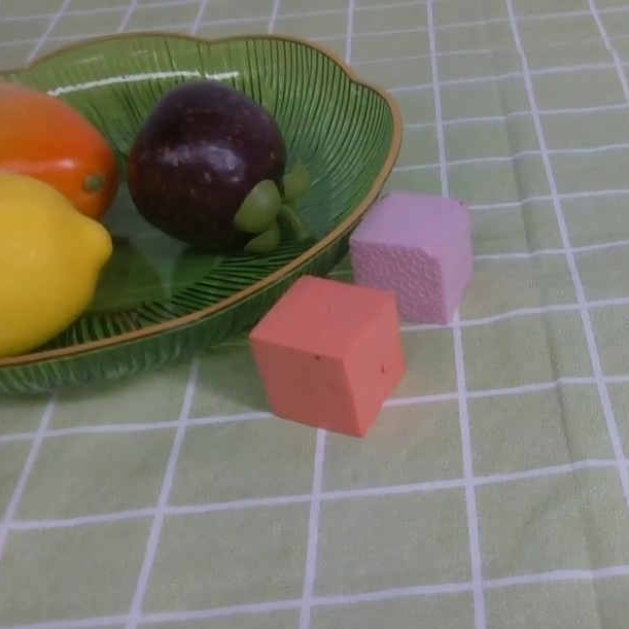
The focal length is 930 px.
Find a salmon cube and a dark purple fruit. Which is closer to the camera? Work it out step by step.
Salmon cube: pixel (324, 338), depth: about 29.6 cm
Dark purple fruit: pixel (206, 161), depth: about 35.5 cm
Depths: 29.6 < 35.5
Answer: salmon cube
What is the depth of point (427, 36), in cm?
55.1
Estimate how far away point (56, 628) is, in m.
0.267
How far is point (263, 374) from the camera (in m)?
0.311
